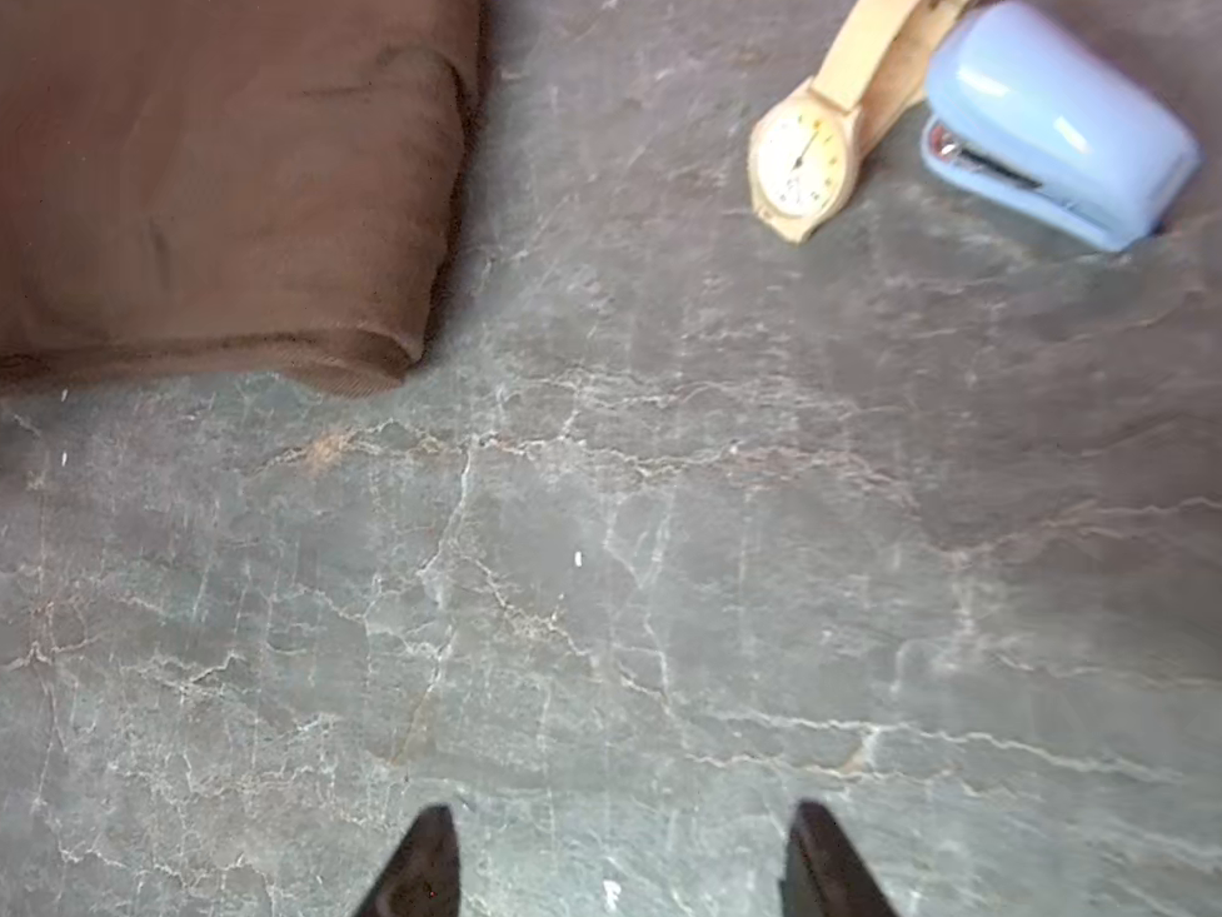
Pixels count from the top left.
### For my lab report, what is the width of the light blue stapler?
Roughly 1.6 in

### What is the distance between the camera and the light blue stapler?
Roughly 7.3 in

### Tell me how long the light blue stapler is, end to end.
Roughly 2.3 in

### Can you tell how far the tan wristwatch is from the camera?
Roughly 8.9 in

